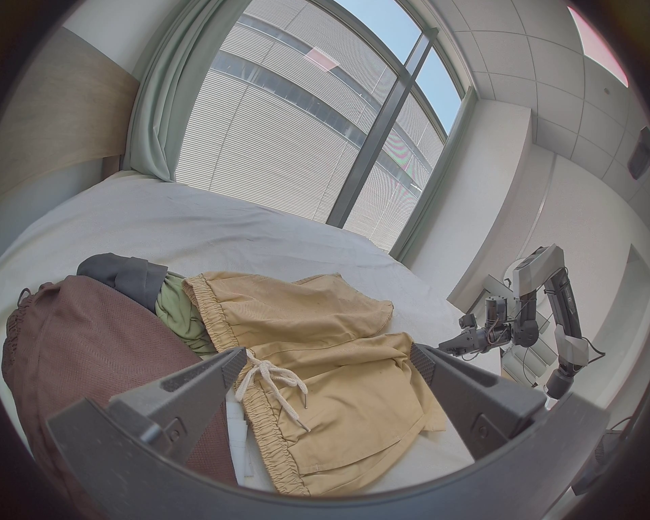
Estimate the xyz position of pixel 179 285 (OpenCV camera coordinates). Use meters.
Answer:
(-0.222, 0.039, 0.219)

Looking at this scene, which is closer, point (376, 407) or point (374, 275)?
point (376, 407)

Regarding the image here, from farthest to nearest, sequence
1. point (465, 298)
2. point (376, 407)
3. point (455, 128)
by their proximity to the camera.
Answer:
point (465, 298)
point (455, 128)
point (376, 407)

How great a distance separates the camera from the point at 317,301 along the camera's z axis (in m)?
0.385

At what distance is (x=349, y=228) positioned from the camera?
167.4 centimetres

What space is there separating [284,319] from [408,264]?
217.6 cm

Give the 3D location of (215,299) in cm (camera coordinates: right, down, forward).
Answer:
(-15.4, 5.5, 21.9)

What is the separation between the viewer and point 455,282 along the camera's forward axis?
5.580 ft

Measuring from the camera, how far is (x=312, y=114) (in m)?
1.030

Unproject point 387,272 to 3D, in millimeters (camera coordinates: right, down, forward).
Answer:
(352, 69, 952)

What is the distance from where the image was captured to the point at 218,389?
2.39 inches

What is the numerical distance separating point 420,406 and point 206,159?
4.468 feet

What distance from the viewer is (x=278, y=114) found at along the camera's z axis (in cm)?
92.0

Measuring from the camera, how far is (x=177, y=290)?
0.208 metres

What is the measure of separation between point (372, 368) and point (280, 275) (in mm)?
309

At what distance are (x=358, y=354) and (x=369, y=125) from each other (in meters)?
1.732

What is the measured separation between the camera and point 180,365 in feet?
0.468

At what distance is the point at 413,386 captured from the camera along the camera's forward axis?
280 mm

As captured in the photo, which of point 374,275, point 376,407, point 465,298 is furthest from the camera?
point 465,298

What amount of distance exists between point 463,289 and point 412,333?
228.2 centimetres

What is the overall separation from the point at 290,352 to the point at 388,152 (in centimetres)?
179.3

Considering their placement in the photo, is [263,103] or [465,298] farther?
[465,298]

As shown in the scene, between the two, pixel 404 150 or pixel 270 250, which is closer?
pixel 270 250
